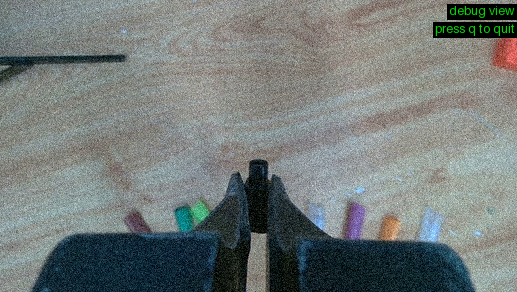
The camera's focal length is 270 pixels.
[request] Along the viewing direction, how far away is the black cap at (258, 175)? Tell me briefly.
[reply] 13.1 cm.
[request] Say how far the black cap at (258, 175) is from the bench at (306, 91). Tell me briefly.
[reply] approx 12.9 cm
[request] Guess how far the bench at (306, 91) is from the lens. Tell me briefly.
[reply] Approximately 23.7 cm.
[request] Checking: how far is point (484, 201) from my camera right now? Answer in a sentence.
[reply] The depth is 25.2 cm.
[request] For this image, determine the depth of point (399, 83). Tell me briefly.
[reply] Approximately 24.3 cm.
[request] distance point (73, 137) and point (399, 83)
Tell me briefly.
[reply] Close to 28.5 cm.
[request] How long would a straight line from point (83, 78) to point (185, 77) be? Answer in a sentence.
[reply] I get 8.3 cm.
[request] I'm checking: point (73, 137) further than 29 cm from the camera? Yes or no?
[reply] No
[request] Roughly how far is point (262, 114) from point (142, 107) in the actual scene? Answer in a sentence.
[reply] They're about 10.0 cm apart.
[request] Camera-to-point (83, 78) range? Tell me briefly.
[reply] Around 22.3 cm.
